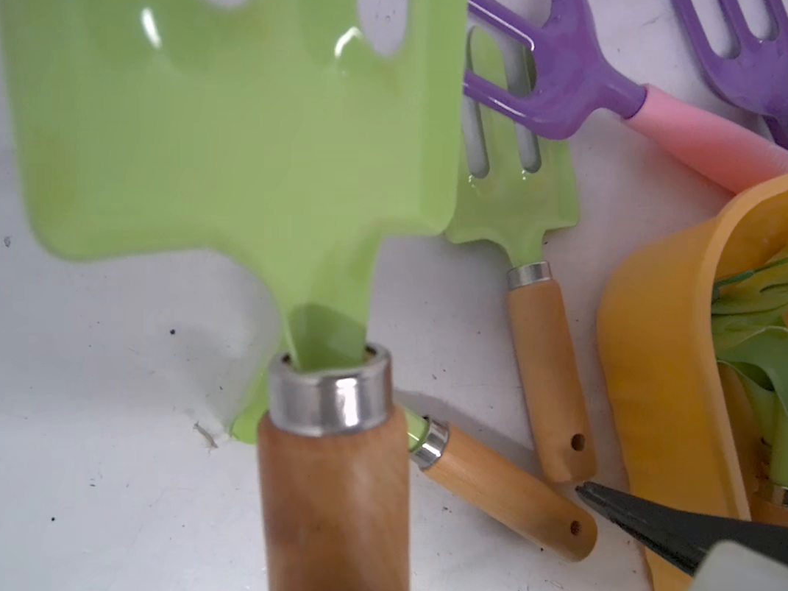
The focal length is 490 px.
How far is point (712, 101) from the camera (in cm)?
25.5
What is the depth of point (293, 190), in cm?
6.2
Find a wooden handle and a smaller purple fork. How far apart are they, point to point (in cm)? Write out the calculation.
Wooden handle: pixel (554, 391), depth ≈ 20.3 cm
Smaller purple fork: pixel (760, 79), depth ≈ 25.5 cm
Difference across the image ≈ 19.6 cm
Depth difference = 25.5 - 20.3 = 5.2 cm
Total distance = √(difference across the image² + depth difference²) = √(19.6² + 5.2²) = 20.3 cm
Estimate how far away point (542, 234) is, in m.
0.219
